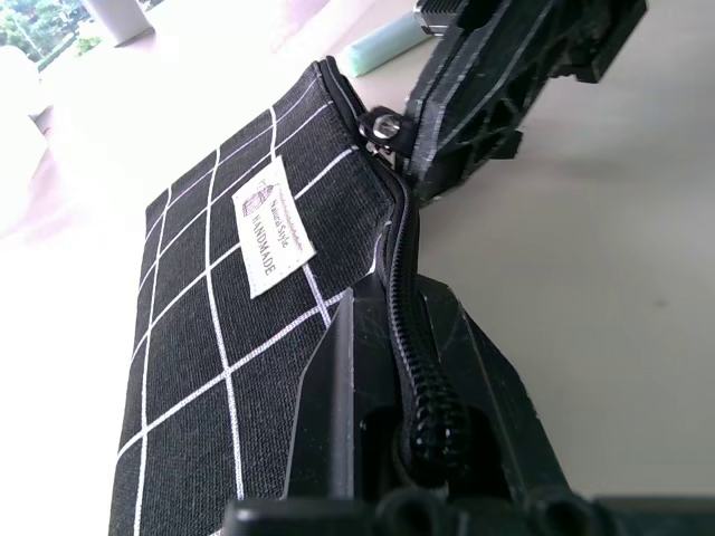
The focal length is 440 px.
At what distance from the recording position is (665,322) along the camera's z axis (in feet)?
0.379

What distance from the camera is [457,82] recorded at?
10.3cm

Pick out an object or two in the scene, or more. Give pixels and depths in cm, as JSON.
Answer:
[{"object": "metal slider", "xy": [383, 125], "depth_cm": 12.1}]

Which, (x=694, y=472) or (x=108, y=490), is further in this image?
(x=108, y=490)

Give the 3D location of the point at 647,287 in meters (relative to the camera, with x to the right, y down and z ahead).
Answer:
(0.083, 0.005, 0.123)

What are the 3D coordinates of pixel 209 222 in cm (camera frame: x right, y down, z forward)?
(-5.6, -1.9, 17.1)

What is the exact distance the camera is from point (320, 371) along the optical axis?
6.7cm

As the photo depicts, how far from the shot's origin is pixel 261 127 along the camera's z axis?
194 millimetres

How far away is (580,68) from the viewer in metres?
0.126

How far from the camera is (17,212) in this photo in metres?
0.281

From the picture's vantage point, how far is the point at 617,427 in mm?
103

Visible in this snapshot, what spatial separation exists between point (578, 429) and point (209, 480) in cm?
9.0

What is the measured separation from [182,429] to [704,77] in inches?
9.03

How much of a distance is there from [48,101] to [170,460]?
1.544 ft

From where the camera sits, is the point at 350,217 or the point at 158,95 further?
the point at 158,95

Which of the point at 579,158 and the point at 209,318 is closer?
the point at 209,318

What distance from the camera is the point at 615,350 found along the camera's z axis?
0.115m

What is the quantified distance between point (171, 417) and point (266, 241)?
2.32 inches
